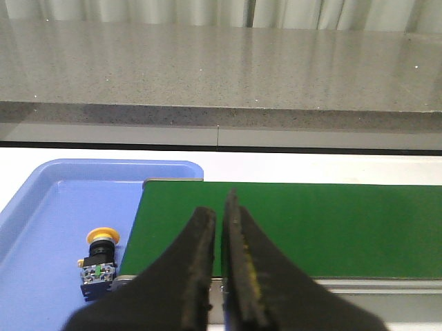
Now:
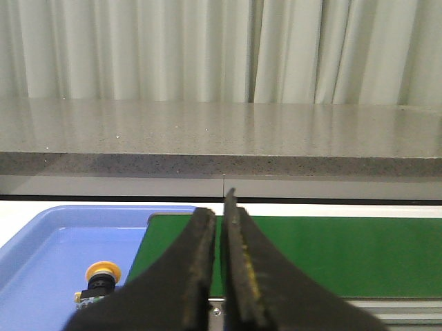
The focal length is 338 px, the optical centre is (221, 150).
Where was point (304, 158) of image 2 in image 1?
[299, 111]
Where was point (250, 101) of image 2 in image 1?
[249, 24]
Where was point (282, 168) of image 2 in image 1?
[277, 120]
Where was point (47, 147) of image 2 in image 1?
[35, 95]
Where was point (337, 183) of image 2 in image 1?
[330, 134]
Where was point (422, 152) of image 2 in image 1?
[419, 104]
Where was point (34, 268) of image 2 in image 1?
[37, 226]
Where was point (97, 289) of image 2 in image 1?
[98, 256]
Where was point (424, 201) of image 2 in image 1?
[413, 152]
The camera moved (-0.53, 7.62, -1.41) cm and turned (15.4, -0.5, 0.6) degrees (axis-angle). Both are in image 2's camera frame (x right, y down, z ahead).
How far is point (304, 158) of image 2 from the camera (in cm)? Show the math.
Same point in image 1: (299, 111)
Lens distortion: small
With the camera's turn undone = (299, 111) rotated by (-15.4, 0.5, -0.6) degrees = (303, 202)
Disparity in y = 202 - 158 = 44 px
Pixels from centre = 202 - 150 = 52 px
Depth = (focal length · move down - pixels from centre · move ahead) / disparity = (338 · 7.62 - 52 · (-1.41)) / 44 = (2575.56 - (-73.32)) / 44 = 2648.88 / 44 = 60.2 cm
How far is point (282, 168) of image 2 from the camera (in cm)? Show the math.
Same point in image 1: (277, 120)
Lens distortion: small
With the camera's turn undone = (277, 120) rotated by (-15.4, 0.5, -0.6) degrees = (281, 211)
Disparity in y = 211 - 168 = 43 px
Pixels from centre = 211 - 150 = 61 px
Depth = (focal length · move down - pixels from centre · move ahead) / disparity = (338 · 7.62 - 61 · (-1.41)) / 43 = (2575.56 - (-86.01)) / 43 = 2661.57 / 43 = 61.9 cm
